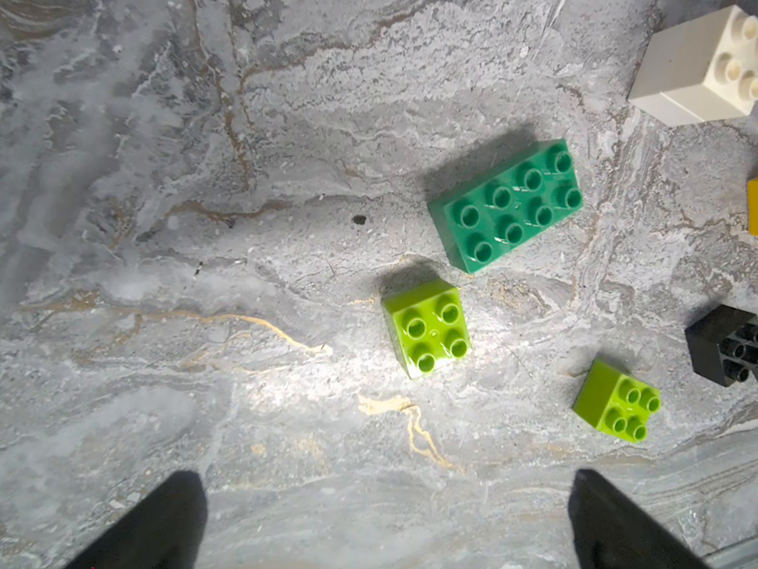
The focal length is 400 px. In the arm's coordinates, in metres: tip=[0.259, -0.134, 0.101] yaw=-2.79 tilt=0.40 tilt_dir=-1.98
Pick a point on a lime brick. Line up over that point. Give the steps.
Lime brick: at (427, 327)
Spot straight below the gripper: (334, 357)
Offset right in the picture: about 0.037 m
Offset up in the picture: about 0.016 m
Picture right, in the arm's axes = (cos(yaw), sin(yaw)) = (cos(-2.79), sin(-2.79)) = (-0.939, -0.344)
Picture up, in the arm's axes = (-sin(yaw), cos(yaw)) = (0.344, -0.939)
Move = offset right * picture right + offset up * picture up = 0.037 * (-0.939, -0.344) + 0.016 * (0.344, -0.939) = (-0.029, -0.028) m
Target = tip + move = (0.259, -0.134) + (-0.029, -0.028) = (0.230, -0.162) m
Distance to move = sqrt((-0.029)^2 + (-0.028)^2) = 0.040 m
Already lined up (within 0.02 m)? 0.040 >= 0.02, so no
